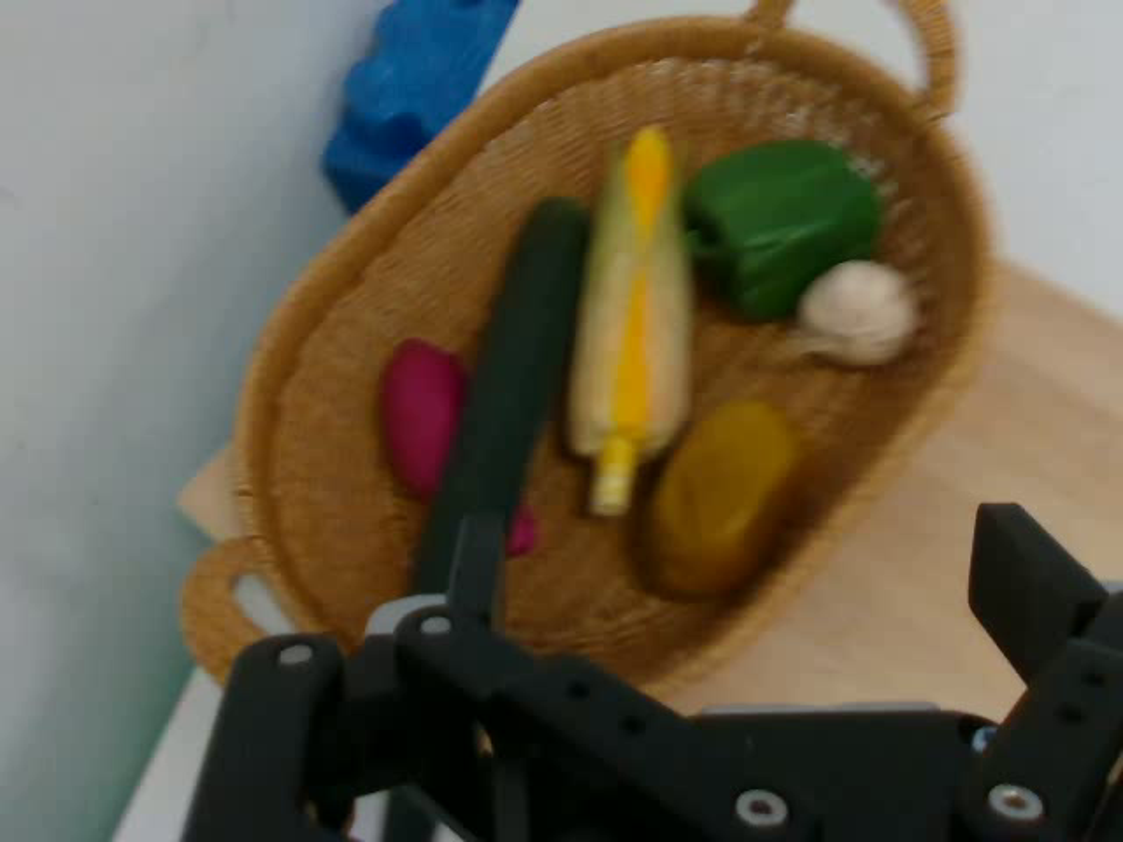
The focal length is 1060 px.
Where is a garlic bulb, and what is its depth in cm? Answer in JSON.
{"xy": [853, 311], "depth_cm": 47.3}
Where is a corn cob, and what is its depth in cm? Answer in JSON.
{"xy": [632, 335], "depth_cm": 47.6}
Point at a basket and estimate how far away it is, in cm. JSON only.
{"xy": [288, 378], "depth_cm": 49.7}
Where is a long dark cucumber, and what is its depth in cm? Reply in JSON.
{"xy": [509, 385], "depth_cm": 46.0}
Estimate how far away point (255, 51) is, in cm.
68.2
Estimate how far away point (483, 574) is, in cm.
15.6
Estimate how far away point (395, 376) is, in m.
0.492
